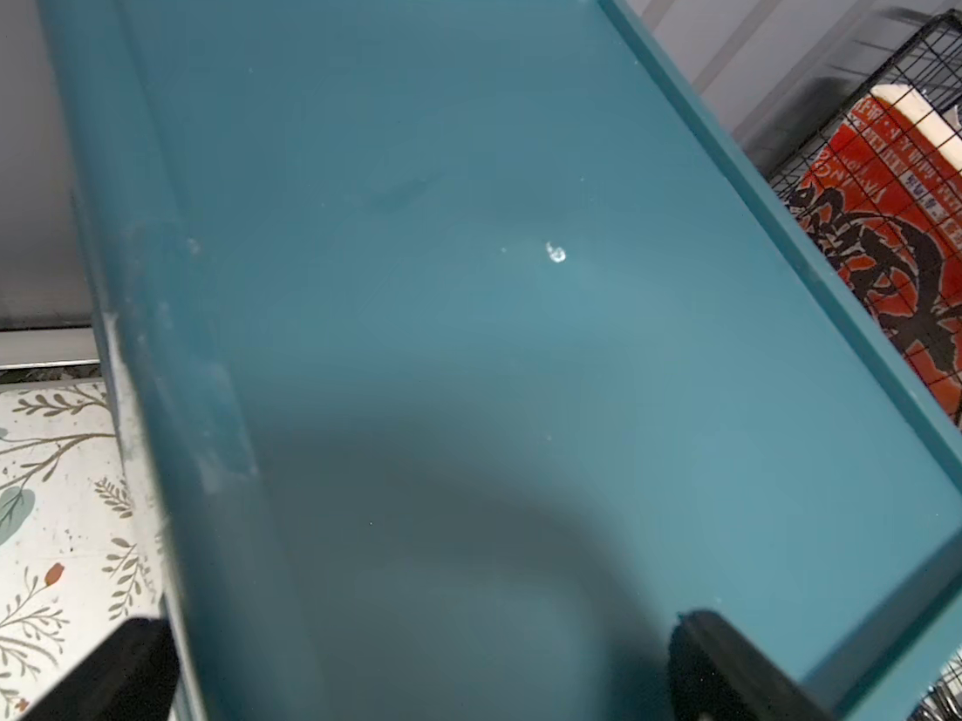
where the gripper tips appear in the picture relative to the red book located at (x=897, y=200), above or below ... below
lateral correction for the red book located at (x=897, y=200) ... right
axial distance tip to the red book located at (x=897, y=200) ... 22 centimetres
